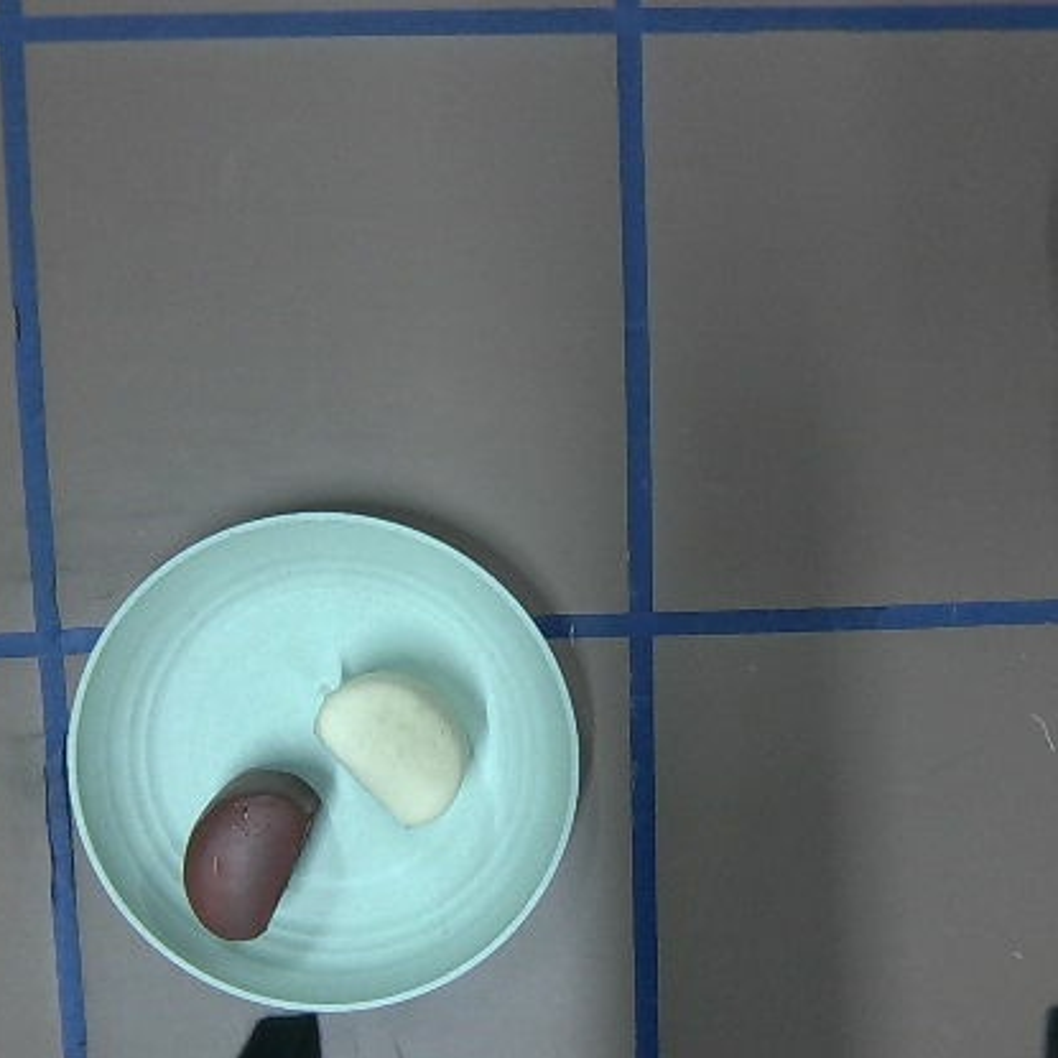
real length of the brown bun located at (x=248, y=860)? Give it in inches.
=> I'd guess 2.5in.
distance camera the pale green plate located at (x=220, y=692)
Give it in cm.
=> Approximately 48.3cm.
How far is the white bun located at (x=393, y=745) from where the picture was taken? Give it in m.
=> Estimated at 0.447m.
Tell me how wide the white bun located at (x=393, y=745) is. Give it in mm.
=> Somewhere near 42mm.
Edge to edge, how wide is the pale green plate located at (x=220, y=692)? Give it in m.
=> I'd estimate 0.199m.
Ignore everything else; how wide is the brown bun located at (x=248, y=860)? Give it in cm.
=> Close to 4.1cm.
